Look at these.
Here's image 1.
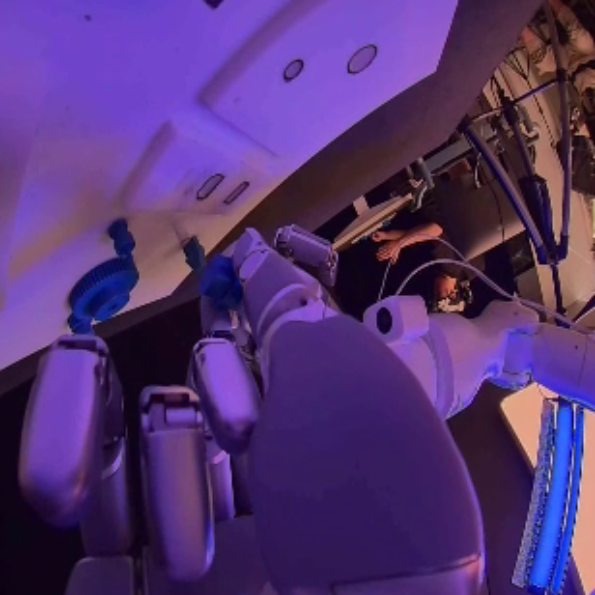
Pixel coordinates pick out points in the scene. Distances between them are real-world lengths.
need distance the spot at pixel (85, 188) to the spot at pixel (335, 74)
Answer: 5.9 in
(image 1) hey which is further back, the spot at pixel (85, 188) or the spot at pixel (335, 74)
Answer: the spot at pixel (335, 74)
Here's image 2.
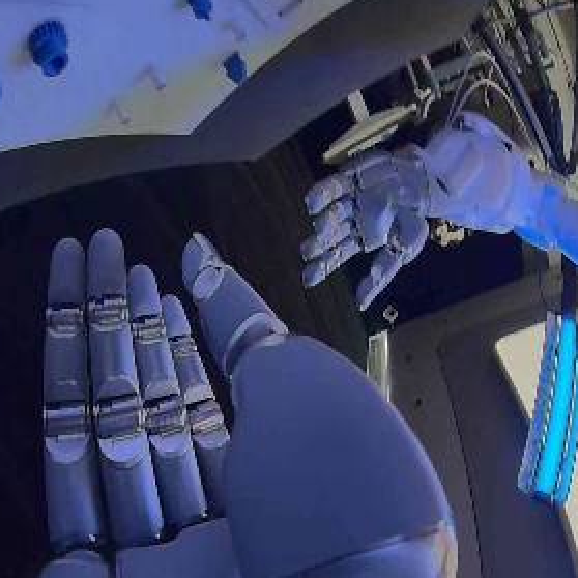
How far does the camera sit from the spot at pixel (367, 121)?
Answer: 61.5 in
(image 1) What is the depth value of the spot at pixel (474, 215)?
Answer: 49.5 in
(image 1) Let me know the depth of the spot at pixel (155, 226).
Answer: 7.3 in
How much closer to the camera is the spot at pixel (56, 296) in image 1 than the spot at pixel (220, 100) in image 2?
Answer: 7.8 in
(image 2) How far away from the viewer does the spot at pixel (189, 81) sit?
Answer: 10.1 in
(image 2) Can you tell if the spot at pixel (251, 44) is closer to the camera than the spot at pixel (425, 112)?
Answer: yes
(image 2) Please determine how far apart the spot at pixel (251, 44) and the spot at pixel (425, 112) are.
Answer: 55.0 in
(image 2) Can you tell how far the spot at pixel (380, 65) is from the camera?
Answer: 20.8 in
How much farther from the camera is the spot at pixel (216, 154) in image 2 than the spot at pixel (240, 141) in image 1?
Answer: 15.5 in
